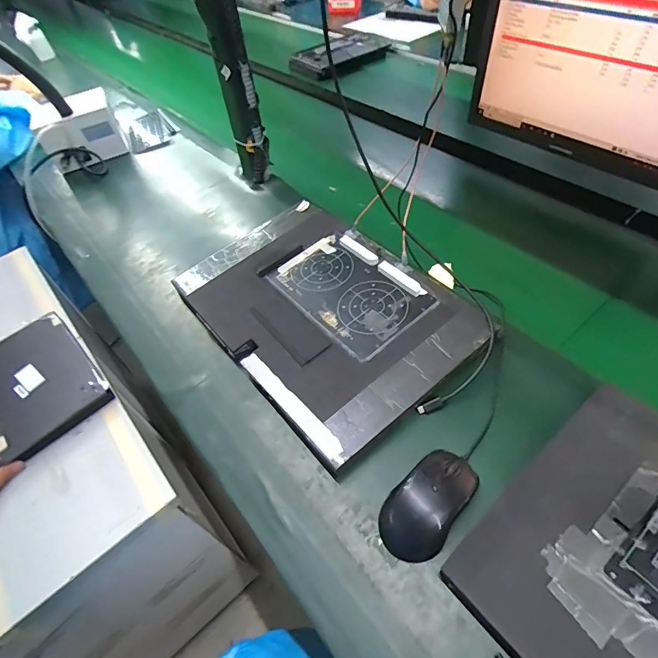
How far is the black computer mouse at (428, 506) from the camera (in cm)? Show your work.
Edge pixels: (455, 454), (394, 557)
True size ≈ 11.4 cm
Size in pixels = √((455 - 394)² + (557 - 454)²) = 120 px
Focal length ≈ 410 px
Depth = focal length · true size / size in pixels = 410 · 11.4 / 120 = 39.0 cm
